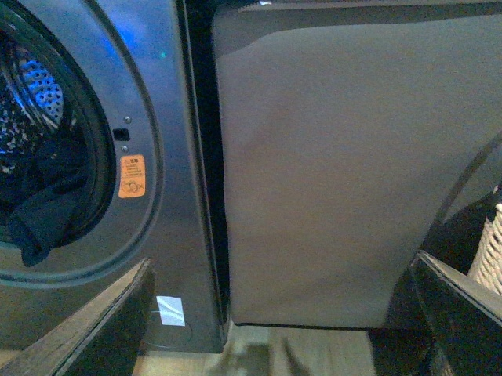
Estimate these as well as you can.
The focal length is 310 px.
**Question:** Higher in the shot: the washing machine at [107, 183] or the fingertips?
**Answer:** The washing machine at [107, 183].

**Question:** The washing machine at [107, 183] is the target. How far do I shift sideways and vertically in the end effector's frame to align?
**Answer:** 19.2 centimeters left and 11.9 centimeters down.

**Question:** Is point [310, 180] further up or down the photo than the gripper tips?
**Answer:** Up.

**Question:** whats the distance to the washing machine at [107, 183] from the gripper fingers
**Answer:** 35.3 centimeters.

